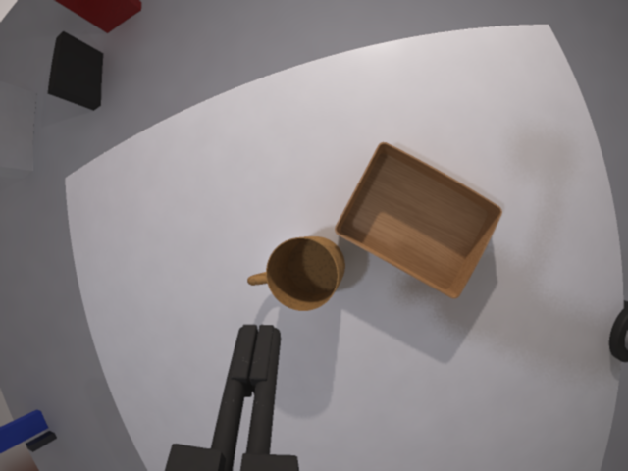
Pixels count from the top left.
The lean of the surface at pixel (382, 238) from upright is 90 degrees.
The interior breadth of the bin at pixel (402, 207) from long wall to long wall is 10.9 cm.
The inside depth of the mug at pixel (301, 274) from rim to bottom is 7.5 cm.
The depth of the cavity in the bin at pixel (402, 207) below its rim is 4.4 cm.
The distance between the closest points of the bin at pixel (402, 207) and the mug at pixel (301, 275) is 1.3 cm.
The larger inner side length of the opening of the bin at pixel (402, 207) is 15.2 cm.
